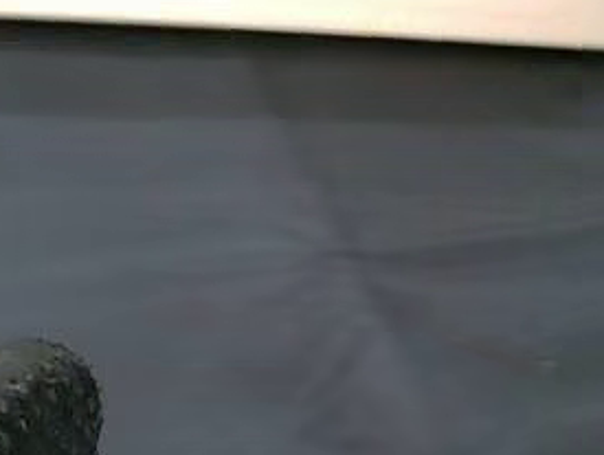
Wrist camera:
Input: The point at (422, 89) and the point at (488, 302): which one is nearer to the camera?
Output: point at (488, 302)
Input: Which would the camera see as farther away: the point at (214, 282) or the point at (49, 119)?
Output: point at (49, 119)
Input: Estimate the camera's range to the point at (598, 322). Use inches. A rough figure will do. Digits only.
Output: 8
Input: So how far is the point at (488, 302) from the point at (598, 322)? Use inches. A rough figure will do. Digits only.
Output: 1
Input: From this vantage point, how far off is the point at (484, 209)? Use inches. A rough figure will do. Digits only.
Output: 9
